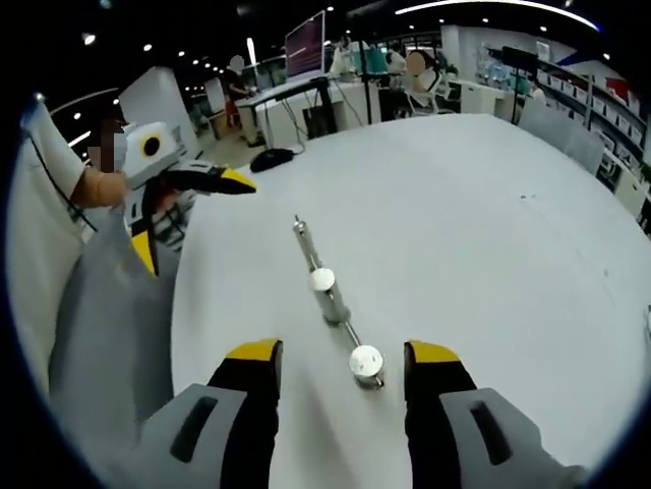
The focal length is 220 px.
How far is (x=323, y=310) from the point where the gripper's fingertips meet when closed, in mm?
52

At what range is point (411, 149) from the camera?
0.421 metres

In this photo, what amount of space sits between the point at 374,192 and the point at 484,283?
0.209 m

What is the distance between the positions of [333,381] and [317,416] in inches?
1.35

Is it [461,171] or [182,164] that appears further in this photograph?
[461,171]

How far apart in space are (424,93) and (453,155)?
6.420ft

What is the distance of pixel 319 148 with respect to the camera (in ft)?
1.624

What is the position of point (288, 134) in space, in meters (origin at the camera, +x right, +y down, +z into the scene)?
(-0.454, -1.072, 1.801)

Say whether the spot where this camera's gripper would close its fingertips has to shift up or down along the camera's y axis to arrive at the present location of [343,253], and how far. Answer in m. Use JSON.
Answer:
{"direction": "up", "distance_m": 0.056}

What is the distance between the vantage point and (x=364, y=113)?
1747 millimetres

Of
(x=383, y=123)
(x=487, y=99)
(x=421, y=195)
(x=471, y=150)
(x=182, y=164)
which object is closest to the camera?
(x=182, y=164)

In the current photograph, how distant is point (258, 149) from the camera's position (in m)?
2.923

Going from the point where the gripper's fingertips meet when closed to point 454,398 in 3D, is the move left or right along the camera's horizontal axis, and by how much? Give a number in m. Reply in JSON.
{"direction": "right", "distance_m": 0.036}

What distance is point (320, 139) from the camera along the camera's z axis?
547 millimetres

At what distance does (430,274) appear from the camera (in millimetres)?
210

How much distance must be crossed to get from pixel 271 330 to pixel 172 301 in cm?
19.6

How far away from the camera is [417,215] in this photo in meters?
0.274

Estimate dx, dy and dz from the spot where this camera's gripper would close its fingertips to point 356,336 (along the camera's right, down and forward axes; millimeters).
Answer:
(14, 17, 55)

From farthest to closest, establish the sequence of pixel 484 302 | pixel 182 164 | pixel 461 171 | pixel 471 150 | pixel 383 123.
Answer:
pixel 383 123 > pixel 471 150 > pixel 461 171 > pixel 182 164 > pixel 484 302

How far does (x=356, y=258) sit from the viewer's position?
0.242 m

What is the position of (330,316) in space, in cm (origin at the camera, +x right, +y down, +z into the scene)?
(-0.5, 5.8, 18.0)

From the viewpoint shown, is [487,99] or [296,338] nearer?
[296,338]

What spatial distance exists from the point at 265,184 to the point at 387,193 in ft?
0.797

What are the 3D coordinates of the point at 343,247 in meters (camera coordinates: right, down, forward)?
(0.008, -0.002, 0.257)

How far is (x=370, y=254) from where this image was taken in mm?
243

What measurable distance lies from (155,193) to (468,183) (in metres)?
0.472
